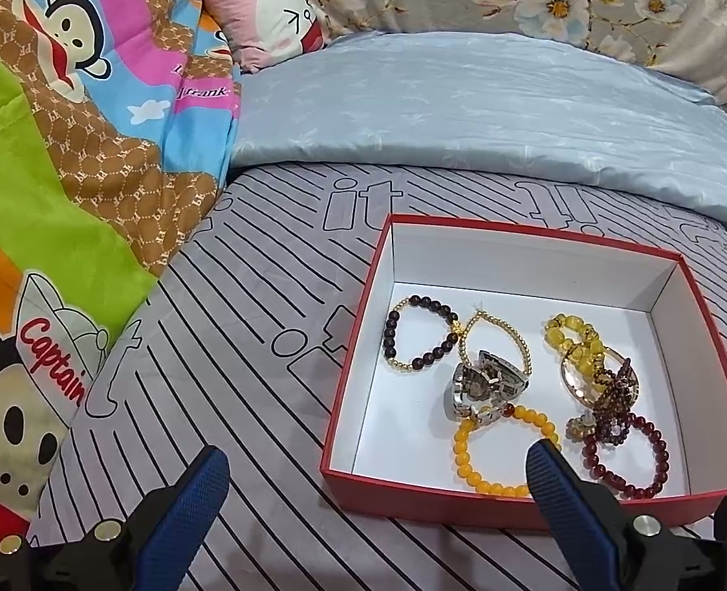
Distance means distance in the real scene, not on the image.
distance from the point at (672, 432) to the point at (304, 395)? Round it. Write numbers in words.

Ten inches.

distance from the point at (528, 347) to the point at (65, 235)? Round it. Write numbers in words.

Fifteen inches.

distance from the point at (479, 203) to the point at (299, 318)? Round it. Write numbers in words.

Nine inches.

Quick one: depth of the point at (299, 318)? Round it. Write numbers in words.

Twelve inches.

Which of the point at (672, 432) and the point at (479, 203) is the camera farther from?

The point at (479, 203).

Camera-to-point at (65, 235) range? Round it. Write numbers in words.

Eleven inches.

What's the z-distance of the point at (304, 395) from the camera? Round it. Write numbers in words.

Ten inches.

